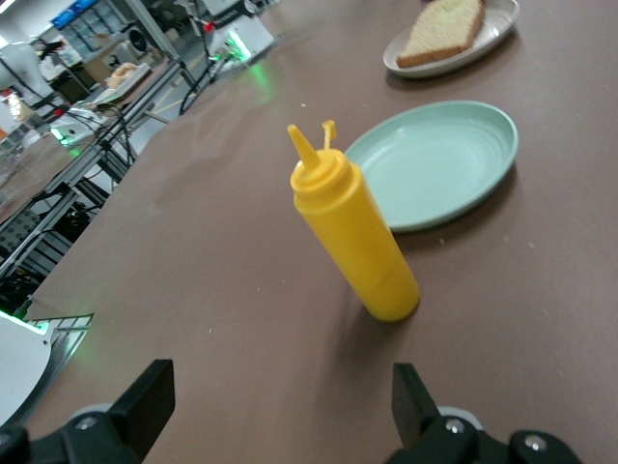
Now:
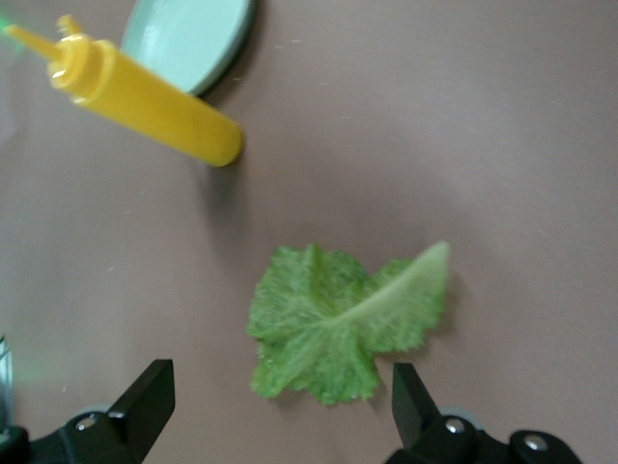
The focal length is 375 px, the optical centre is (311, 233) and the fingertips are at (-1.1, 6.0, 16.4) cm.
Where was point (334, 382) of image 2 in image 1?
out of view
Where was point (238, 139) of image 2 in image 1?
[411, 305]
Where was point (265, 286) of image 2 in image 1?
out of view
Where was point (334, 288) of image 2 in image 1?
out of view
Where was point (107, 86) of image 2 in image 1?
[335, 210]
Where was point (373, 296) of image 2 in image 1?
out of view
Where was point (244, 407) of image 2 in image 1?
out of view
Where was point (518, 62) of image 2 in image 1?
out of view
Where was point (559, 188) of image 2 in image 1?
out of view
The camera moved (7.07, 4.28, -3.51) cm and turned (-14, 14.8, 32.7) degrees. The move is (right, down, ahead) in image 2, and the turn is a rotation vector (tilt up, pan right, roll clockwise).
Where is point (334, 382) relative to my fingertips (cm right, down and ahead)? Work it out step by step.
Same point in image 1: out of view, so can't triangulate
Depth: about 25.8 cm
Right of the camera = (x - centre x) * depth / focal length = (334 - 311) * 25.8 / 375 = 1.6 cm
Down from the camera = (y - centre y) * depth / focal length = (382 - 233) * 25.8 / 375 = 10.3 cm
Offset = (right, down, depth) - fingertips = (1.6, 10.3, 25.8) - (-1.1, 6.0, 16.4) = (2.7, 4.3, 9.4) cm
Would the fingertips close on that exact spot? no
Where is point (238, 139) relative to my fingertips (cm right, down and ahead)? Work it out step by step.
Same point in image 1: (411, 305)
Lens distortion: small
Corrected for the turn = (411, 305) rotated by (14, -14.8, -32.7) degrees = (313, 180)
Shift in x = 313 - 238 = 75 px
Pixels from centre = 313 - 311 = 2 px
Depth = (focal length * move right - pixels from centre * move ahead) / shift = (375 * 7.07 - 2 * (-3.51)) / 75 = (2651.25 - (-7.02)) / 75 = 2658.27 / 75 = 35.4 cm
Right of the camera = (x - centre x) * depth / focal length = (238 - 311) * 35.4 / 375 = -6.9 cm
Down from the camera = (y - centre y) * depth / focal length = (139 - 233) * 35.4 / 375 = -8.9 cm
Offset = (right, down, depth) - fingertips = (-6.9, -8.9, 35.4) - (-1.1, 6.0, 16.4) = (-5.8, -14.9, 19.0) cm
Would the fingertips close on that exact spot? no
